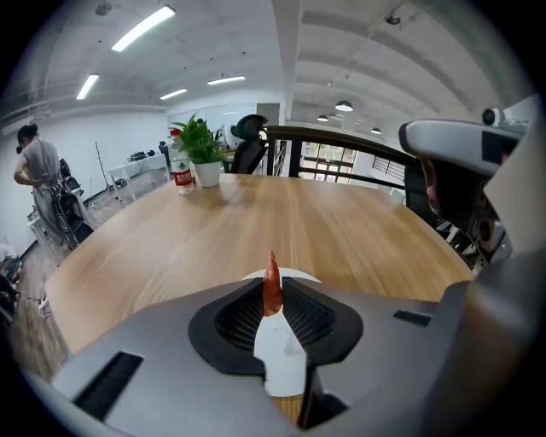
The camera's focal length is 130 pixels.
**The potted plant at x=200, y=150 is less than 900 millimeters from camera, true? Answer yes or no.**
yes

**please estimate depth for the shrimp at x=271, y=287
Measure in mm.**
95 millimeters

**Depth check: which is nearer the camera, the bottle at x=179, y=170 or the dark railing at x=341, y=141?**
the bottle

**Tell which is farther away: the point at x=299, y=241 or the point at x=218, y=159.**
the point at x=218, y=159

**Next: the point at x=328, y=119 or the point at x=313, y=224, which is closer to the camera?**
the point at x=313, y=224

